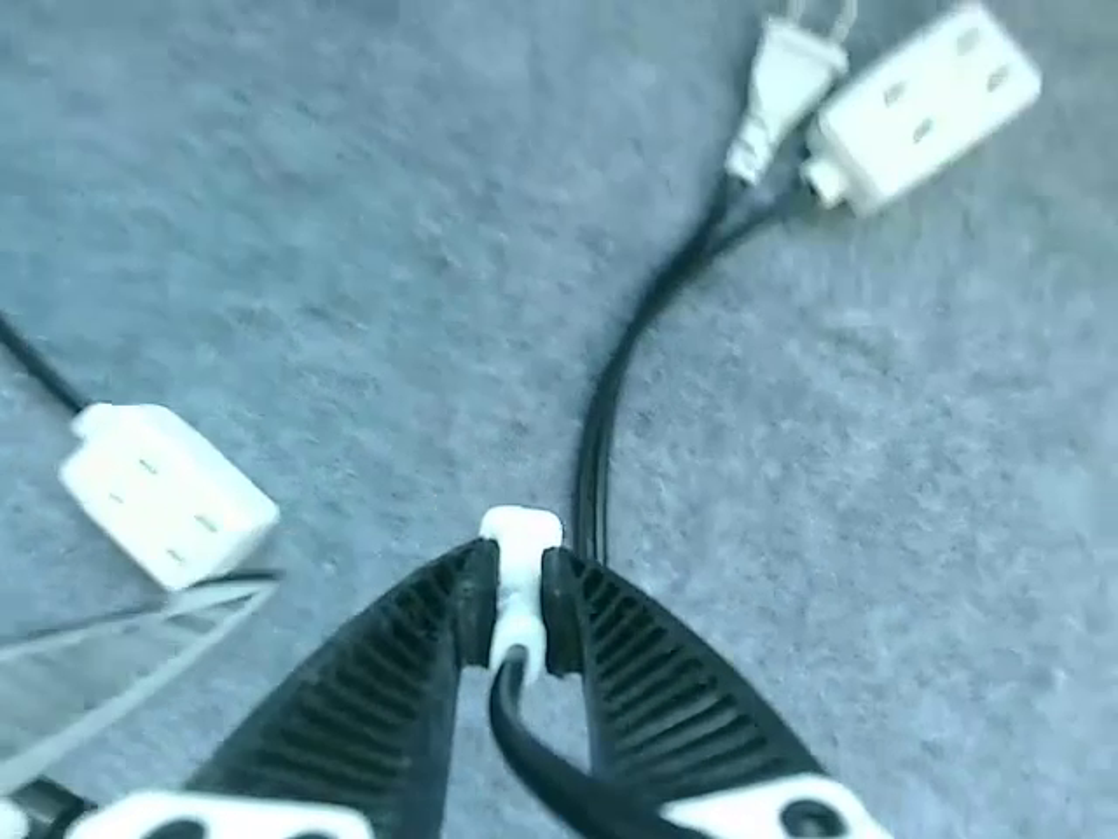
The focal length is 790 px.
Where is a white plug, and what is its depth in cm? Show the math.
Position in the image: (149, 479)
Endpoints: (78, 415), (238, 562)
Apparent size = √((238 - 78)² + (562 - 415)²) = 217 px
Physical size ≈ 5.8 cm
Depth = focal length × physical size / apparent size = 790 × 5.8 / 217 = 21.1 cm
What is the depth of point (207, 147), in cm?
22.2
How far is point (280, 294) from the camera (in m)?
0.221
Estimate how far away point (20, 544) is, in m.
0.229
